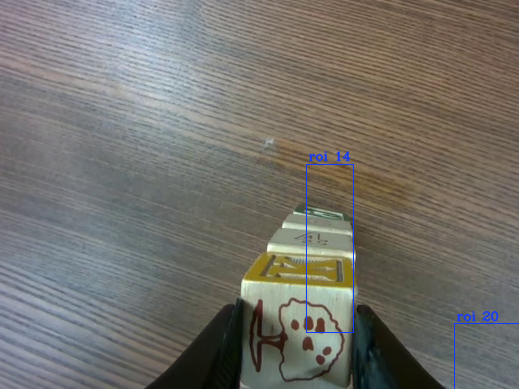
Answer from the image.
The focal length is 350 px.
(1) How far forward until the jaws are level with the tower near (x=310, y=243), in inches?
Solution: 1.4 inches.
